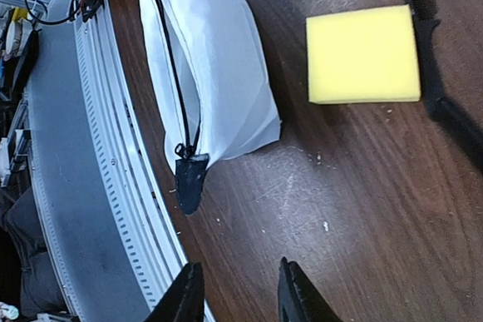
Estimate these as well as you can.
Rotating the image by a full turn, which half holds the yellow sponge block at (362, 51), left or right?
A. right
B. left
A

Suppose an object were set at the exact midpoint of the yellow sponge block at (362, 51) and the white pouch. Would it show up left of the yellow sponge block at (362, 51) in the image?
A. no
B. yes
B

